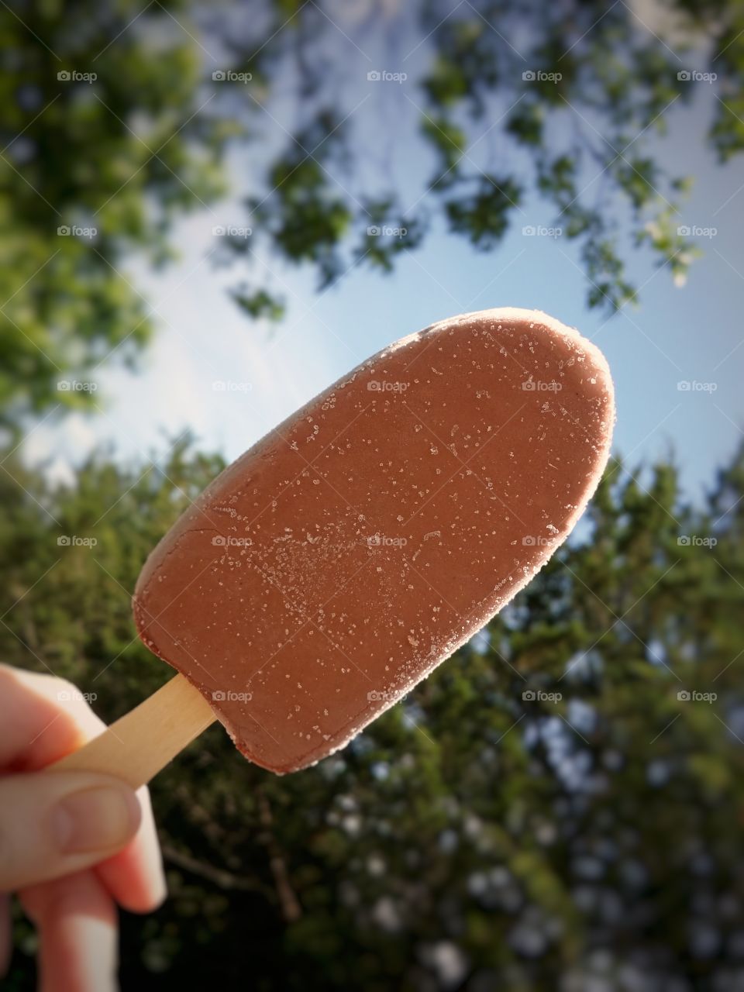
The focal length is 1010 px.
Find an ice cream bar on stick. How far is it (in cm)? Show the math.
Pixel: (364, 539)
Endpoints: (91, 769), (590, 344)
Size in the image = √((590 − 91)² + (769 − 344)²) = 655 px
Real size ≈ 10.9 cm
Distance from the camera = focal length × real size / size in the image = 1010 × 10.9 / 655 = 16.8 cm
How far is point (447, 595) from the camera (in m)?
0.17
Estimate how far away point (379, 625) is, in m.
0.17
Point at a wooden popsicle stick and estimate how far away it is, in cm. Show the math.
Pixel: (145, 736)
Endpoints: (46, 769), (204, 700)
Size in the image = √((204 − 46)² + (769 − 700)²) = 172 px
Real size ≈ 2.9 cm
Distance from the camera = focal length × real size / size in the image = 1010 × 2.9 / 172 = 17.0 cm
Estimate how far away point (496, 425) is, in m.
0.17
